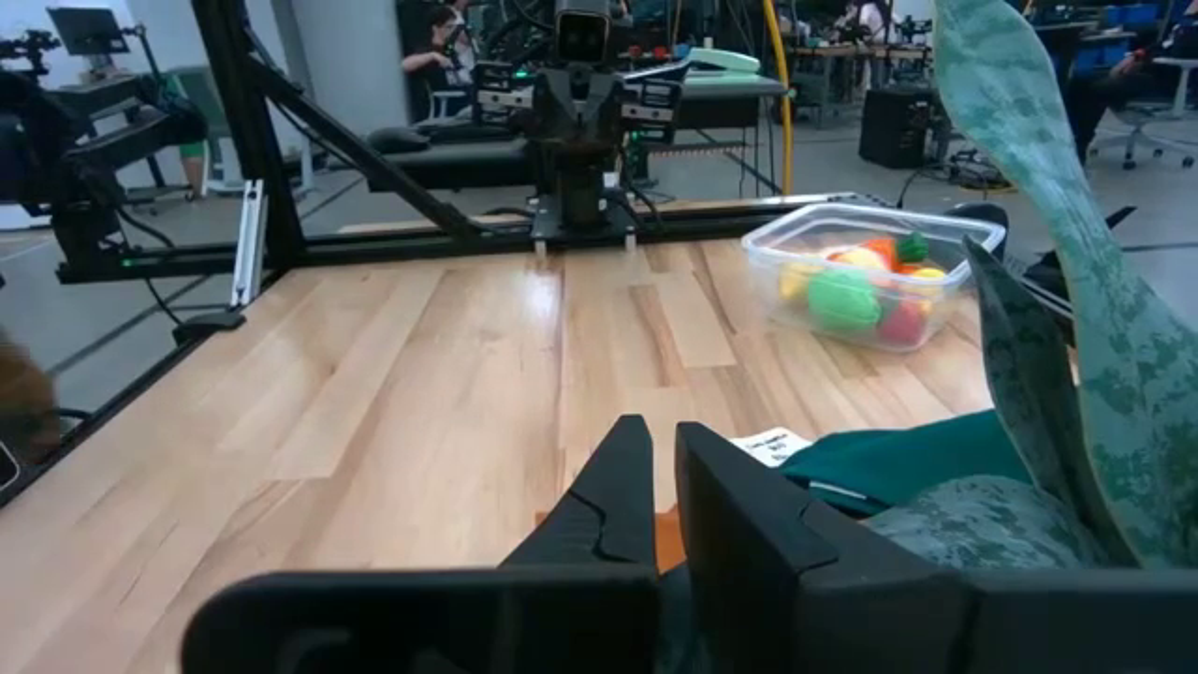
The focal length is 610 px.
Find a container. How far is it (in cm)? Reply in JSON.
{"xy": [875, 307], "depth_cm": 45.4}
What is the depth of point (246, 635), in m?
0.036
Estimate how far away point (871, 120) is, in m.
4.835
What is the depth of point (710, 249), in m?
0.709
